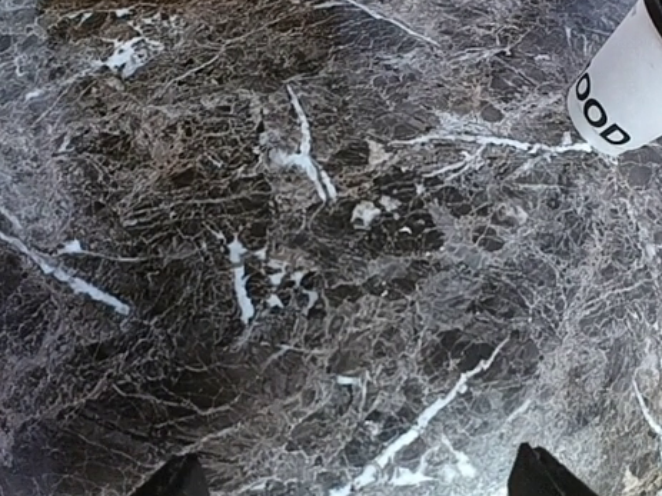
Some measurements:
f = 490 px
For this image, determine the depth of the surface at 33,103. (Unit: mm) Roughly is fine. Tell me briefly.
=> 224 mm from the camera.
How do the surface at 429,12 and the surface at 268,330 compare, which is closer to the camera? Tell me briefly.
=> The surface at 268,330 is closest.
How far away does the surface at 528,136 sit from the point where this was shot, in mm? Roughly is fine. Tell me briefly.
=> It's about 285 mm away.
